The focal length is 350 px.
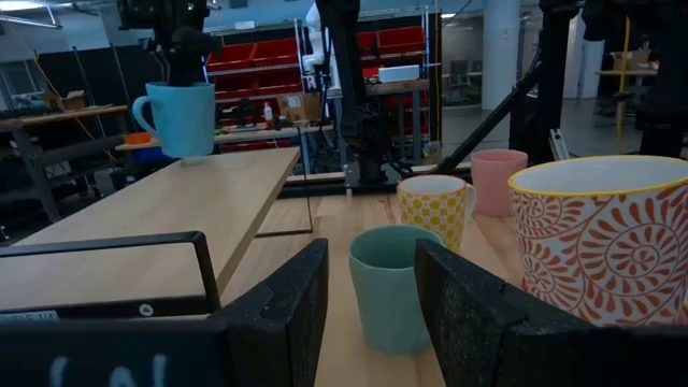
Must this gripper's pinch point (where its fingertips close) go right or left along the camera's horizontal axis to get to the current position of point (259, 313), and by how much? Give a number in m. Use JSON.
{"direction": "left", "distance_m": 0.026}

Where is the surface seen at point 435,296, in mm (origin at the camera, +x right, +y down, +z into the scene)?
(23, 25, 89)

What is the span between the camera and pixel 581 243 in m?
0.173

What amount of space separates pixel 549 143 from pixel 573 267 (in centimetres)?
70.5

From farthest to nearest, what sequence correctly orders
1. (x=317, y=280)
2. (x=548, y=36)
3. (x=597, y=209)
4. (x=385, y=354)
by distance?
1. (x=548, y=36)
2. (x=385, y=354)
3. (x=597, y=209)
4. (x=317, y=280)

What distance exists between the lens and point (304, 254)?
0.093 metres

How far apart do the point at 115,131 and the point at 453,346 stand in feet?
15.304

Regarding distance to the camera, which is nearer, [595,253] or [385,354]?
[595,253]

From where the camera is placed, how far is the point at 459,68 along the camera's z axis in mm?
4264

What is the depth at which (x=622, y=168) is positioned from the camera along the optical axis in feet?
0.656

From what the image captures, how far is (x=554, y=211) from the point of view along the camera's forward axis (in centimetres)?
17.8

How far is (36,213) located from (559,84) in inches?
160.90

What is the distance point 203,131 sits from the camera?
493 mm

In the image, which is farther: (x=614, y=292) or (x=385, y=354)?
(x=385, y=354)

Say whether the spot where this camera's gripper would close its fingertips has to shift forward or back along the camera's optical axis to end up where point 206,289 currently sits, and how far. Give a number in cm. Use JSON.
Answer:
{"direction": "forward", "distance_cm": 8.4}

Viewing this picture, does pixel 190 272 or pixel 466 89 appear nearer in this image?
pixel 190 272

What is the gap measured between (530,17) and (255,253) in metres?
4.522

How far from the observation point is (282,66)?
3.450 m

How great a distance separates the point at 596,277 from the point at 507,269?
0.901 ft

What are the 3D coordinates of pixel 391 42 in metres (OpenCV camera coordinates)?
(0.449, -1.529, 3.438)

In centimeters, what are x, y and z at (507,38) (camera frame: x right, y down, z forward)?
(188.7, -185.3, 403.4)

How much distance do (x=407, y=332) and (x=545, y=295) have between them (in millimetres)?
140

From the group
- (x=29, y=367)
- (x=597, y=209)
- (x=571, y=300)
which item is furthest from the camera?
(x=571, y=300)

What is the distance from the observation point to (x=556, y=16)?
0.684 metres

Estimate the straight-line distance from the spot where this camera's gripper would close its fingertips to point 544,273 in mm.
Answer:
135

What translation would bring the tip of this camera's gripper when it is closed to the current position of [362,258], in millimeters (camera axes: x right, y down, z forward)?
(5, 40, 223)

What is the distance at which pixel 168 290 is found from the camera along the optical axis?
0.641 feet
